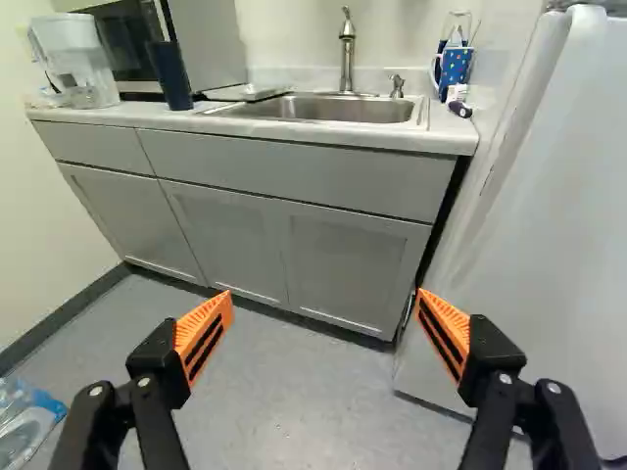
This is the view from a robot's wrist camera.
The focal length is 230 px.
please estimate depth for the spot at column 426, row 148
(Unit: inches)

18.8 in

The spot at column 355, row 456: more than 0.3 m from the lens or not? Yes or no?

Yes

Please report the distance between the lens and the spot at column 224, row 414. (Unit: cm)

79.4 cm

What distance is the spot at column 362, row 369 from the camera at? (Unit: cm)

89.5 cm

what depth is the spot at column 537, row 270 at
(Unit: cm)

38.8 cm

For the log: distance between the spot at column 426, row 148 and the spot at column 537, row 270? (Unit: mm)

298 mm

